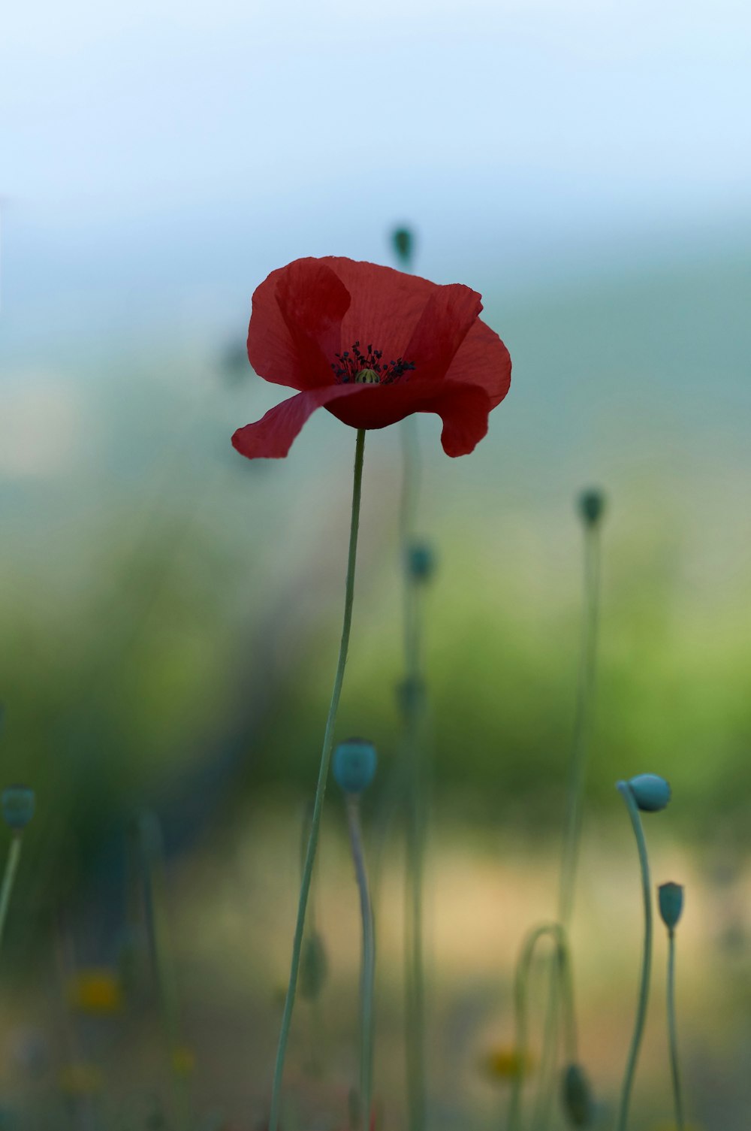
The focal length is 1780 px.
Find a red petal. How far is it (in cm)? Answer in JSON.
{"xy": [297, 325], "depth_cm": 39.4}
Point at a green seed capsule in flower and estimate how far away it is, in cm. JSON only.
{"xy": [312, 966], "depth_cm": 52.5}
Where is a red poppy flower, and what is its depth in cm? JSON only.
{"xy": [372, 353], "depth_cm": 41.8}
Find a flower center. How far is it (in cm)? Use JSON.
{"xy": [368, 367], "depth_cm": 41.8}
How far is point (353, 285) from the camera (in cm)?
41.6
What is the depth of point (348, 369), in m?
0.416
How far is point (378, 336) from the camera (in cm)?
41.7
